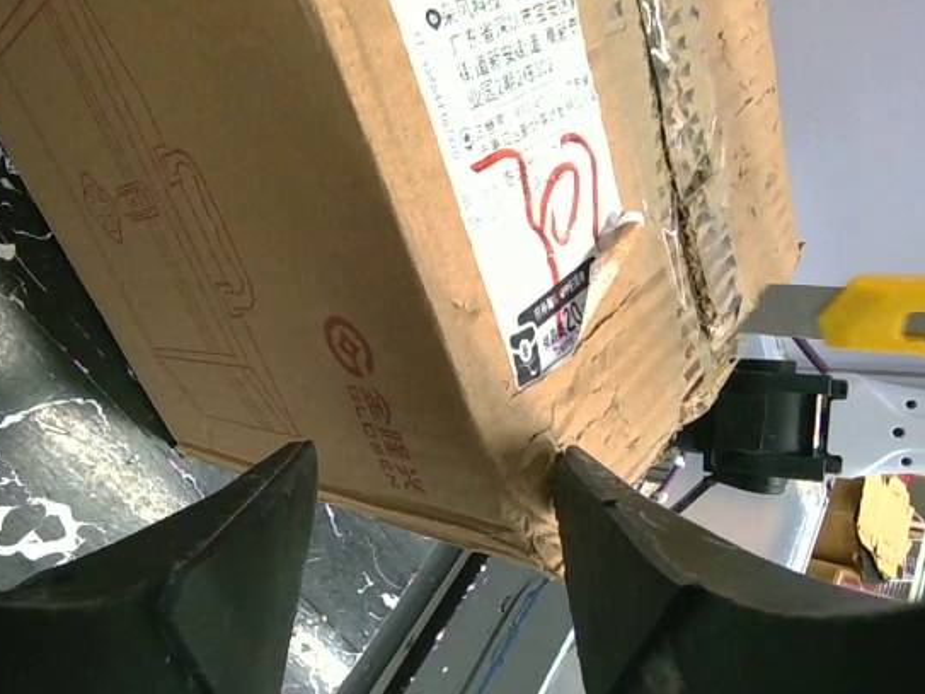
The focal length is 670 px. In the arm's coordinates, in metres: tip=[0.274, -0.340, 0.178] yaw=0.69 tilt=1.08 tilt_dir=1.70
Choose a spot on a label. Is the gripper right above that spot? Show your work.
Label: at (489, 24)
Going straight down, the gripper lands at: (431, 459)
Error right in the image ≈ -0.012 m (measured in the arm's xy plane; from this camera angle, the point appears right of the landing spot)
Error up in the image ≈ 0.085 m
Image right, in the arm's axes = (cos(yaw), sin(yaw)) = (cos(0.69), sin(0.69)) = (0.771, 0.637)
Image up, in the arm's axes = (-sin(yaw), cos(yaw)) = (-0.637, 0.771)
Move = error right * image right + error up * image up = -0.012 * (0.771, 0.637) + 0.085 * (-0.637, 0.771) = (-0.063, 0.058) m
New position = tip + move = (0.274, -0.340) + (-0.063, 0.058) = (0.211, -0.282) m
Length of the move = sqrt((-0.063)^2 + 0.058^2) = 0.086 m
Lined up (within 0.02 m)? 0.086 >= 0.02, so no
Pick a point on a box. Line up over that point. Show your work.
Box: at (443, 220)
Going straight down, the gripper lands at: (431, 459)
Error right in the image ≈ -0.019 m
Error up in the image ≈ 0.047 m
Image right, in the arm's axes = (cos(yaw), sin(yaw)) = (cos(0.69), sin(0.69)) = (0.771, 0.637)
Image up, in the arm's axes = (-sin(yaw), cos(yaw)) = (-0.637, 0.771)
Move = error right * image right + error up * image up = -0.019 * (0.771, 0.637) + 0.047 * (-0.637, 0.771) = (-0.045, 0.024) m
New position = tip + move = (0.274, -0.340) + (-0.045, 0.024) = (0.229, -0.316) m
Length of the move = sqrt((-0.045)^2 + 0.024^2) = 0.051 m
Lined up already (within 0.02 m)? 0.051 >= 0.02, so no
